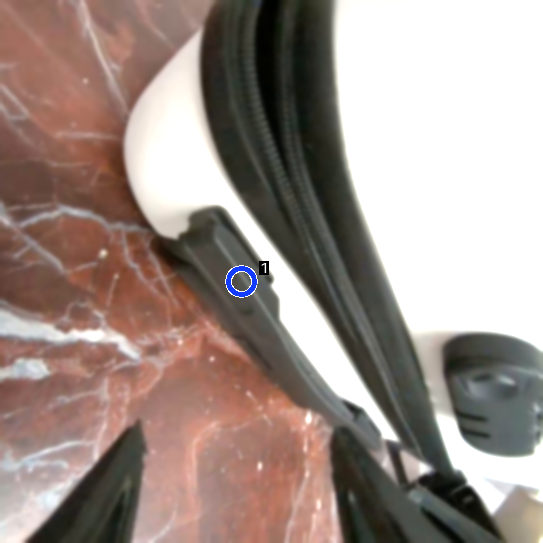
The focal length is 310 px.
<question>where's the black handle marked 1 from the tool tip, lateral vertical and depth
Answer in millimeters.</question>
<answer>right 3, then up 27, then forward 51</answer>
